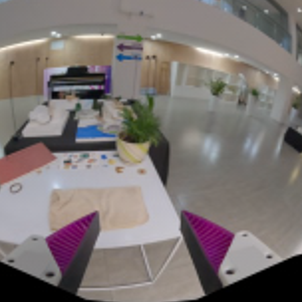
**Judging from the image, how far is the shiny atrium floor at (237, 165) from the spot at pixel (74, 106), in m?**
2.56 metres

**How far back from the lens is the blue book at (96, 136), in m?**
1.16 metres

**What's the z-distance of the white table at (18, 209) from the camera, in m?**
0.53 metres

